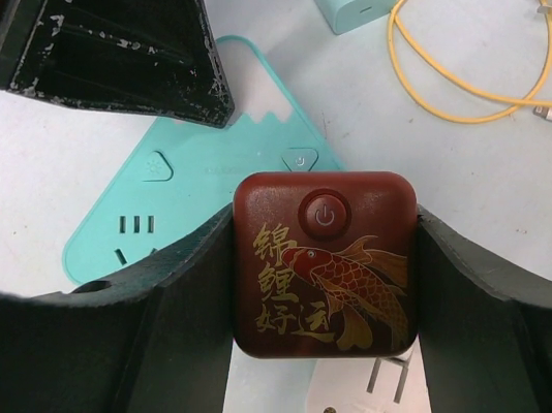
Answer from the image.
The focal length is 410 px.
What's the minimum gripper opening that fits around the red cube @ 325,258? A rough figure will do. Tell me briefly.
Maybe 0.06 metres.

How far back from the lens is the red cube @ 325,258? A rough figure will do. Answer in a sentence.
I'd estimate 0.13 metres.

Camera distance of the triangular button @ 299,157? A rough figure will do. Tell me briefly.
Depth: 0.18 metres.

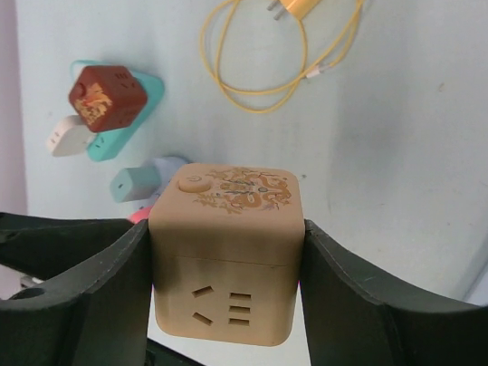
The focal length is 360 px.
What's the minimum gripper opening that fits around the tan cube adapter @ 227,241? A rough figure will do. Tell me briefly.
Maybe 0.05 metres.

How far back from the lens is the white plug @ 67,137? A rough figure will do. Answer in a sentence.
I'd estimate 0.43 metres.

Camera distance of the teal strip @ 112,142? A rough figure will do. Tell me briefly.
Depth: 0.47 metres.

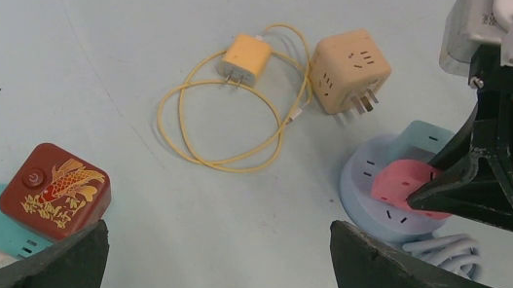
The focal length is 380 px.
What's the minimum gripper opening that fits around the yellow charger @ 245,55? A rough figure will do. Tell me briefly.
Maybe 0.04 metres.

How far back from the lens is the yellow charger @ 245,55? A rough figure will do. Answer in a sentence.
I'd estimate 0.39 metres.

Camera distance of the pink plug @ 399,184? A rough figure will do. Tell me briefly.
Depth: 0.29 metres.

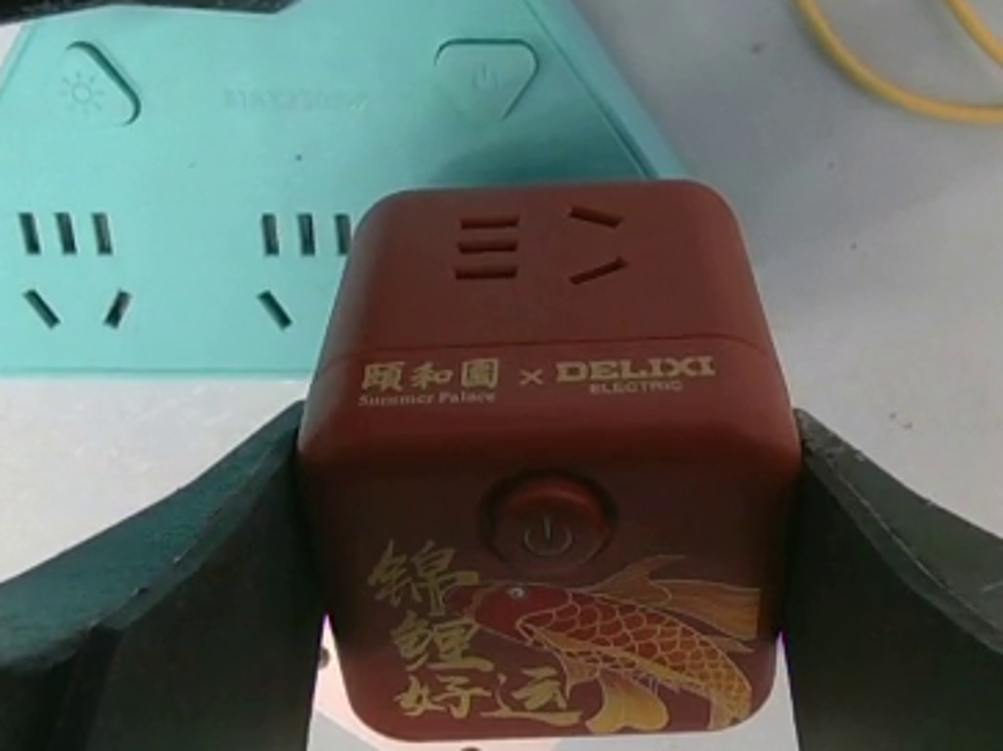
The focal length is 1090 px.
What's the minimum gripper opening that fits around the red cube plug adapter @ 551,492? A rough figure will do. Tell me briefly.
Maybe 0.05 metres.

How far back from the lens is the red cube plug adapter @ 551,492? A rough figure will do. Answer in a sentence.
I'd estimate 0.11 metres.

